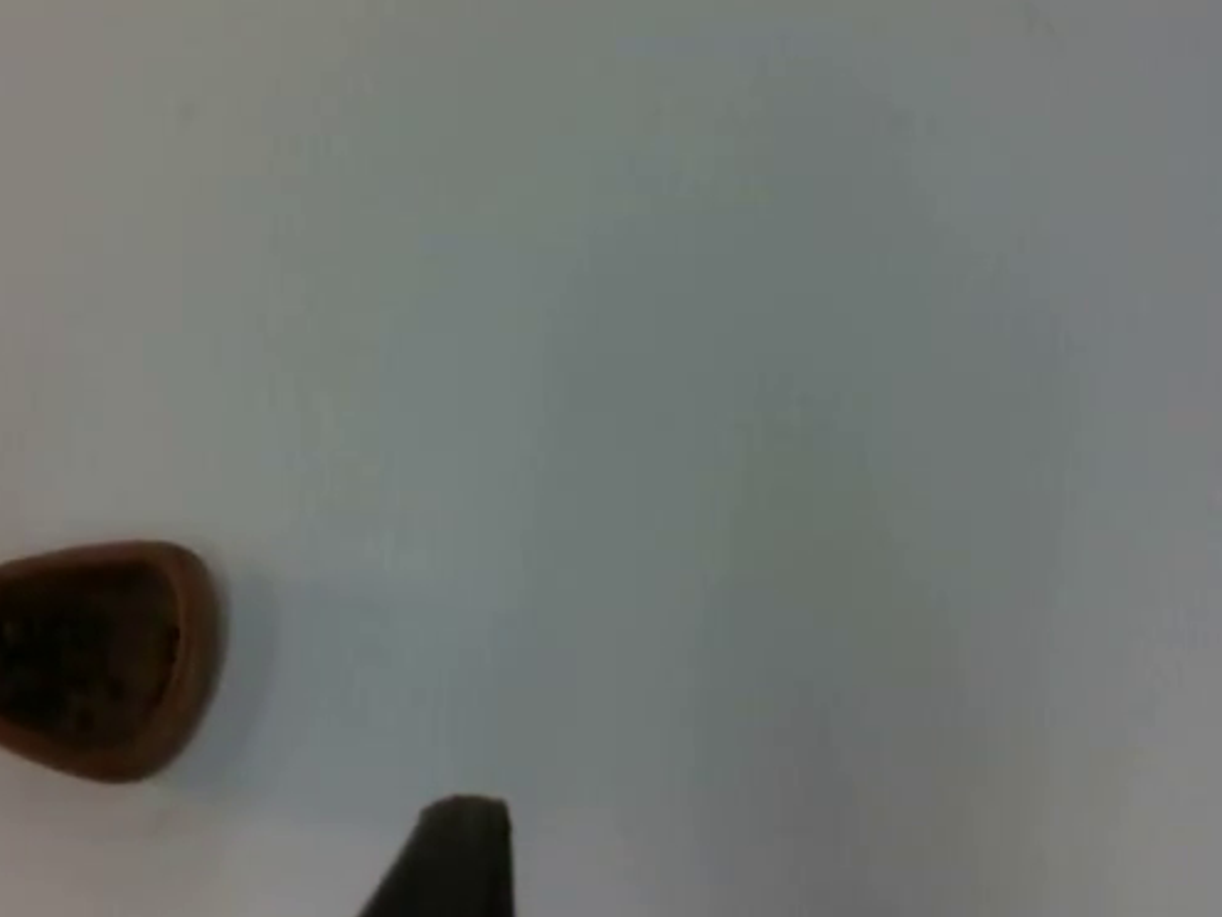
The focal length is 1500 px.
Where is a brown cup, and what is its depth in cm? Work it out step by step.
Position in the image: (75, 659)
Opposite edges: (61, 550), (61, 770)
Apparent span = 770 - 550 = 220 px
Actual span: about 6.7 cm
Depth = focal length * actual span / apparent span = 1500 * 6.7 / 220 = 45.7 cm
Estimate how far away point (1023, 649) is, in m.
0.468
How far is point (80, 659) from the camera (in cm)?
46.9
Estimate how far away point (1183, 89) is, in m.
0.555
